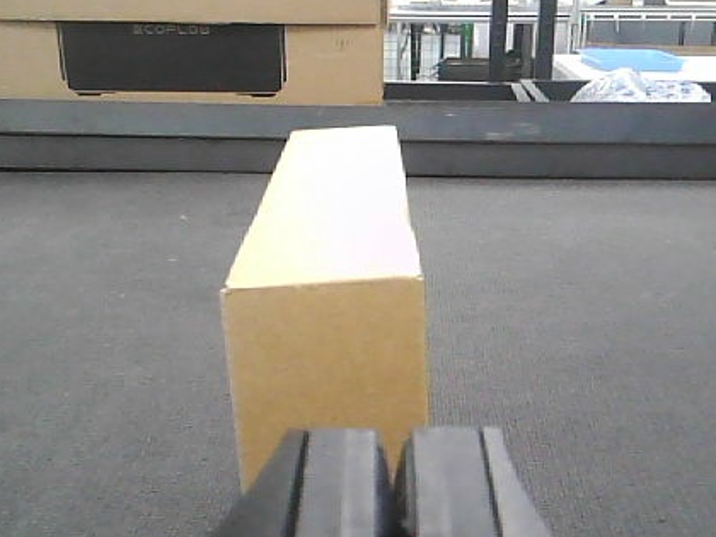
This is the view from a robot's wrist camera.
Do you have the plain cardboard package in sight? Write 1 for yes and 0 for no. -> 1
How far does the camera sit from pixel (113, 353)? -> 0.522 metres
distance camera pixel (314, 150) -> 0.375 metres
